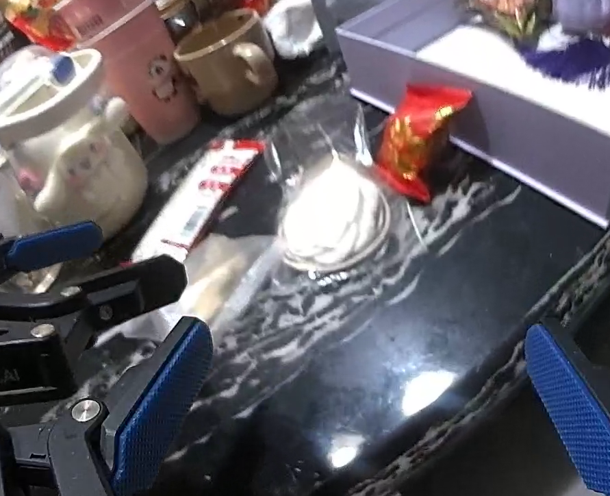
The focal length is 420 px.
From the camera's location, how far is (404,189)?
0.231m

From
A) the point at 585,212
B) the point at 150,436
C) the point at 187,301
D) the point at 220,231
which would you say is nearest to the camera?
the point at 150,436

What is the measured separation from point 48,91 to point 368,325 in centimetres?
25.6

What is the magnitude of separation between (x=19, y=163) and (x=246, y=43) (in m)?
0.206

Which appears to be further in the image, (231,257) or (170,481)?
(231,257)

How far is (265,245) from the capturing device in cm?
26.0

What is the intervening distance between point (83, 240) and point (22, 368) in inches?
5.25

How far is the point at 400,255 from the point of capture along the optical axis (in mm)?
220

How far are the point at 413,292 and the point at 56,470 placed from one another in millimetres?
176

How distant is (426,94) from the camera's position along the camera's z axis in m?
0.226

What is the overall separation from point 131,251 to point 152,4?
20.8 cm

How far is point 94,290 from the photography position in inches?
5.15

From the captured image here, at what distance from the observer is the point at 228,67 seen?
1.071ft

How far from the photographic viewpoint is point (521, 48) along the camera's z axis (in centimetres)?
27.6

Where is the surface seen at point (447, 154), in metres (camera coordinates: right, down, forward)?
(0.088, -0.058, 0.248)

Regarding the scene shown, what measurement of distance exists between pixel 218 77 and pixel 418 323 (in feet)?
0.857

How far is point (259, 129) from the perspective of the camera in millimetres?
345

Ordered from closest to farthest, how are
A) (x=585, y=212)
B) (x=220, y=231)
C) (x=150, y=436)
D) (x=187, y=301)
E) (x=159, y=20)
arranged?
(x=150, y=436) → (x=585, y=212) → (x=187, y=301) → (x=220, y=231) → (x=159, y=20)

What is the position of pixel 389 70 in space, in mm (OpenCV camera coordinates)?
(53, -115, 254)

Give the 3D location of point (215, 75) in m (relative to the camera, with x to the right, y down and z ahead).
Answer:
(-0.079, -0.142, 0.331)

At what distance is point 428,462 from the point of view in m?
0.164

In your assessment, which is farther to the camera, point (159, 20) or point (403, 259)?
point (159, 20)

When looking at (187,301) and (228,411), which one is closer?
(228,411)
